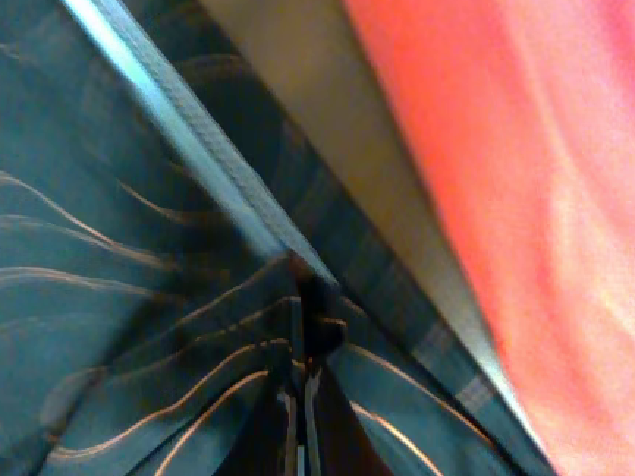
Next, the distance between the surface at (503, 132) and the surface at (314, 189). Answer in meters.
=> About 0.042m
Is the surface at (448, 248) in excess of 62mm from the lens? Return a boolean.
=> True
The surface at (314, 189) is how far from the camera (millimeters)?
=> About 106mm
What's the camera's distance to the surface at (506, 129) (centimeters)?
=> About 10.1cm
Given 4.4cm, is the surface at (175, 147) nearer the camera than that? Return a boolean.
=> False
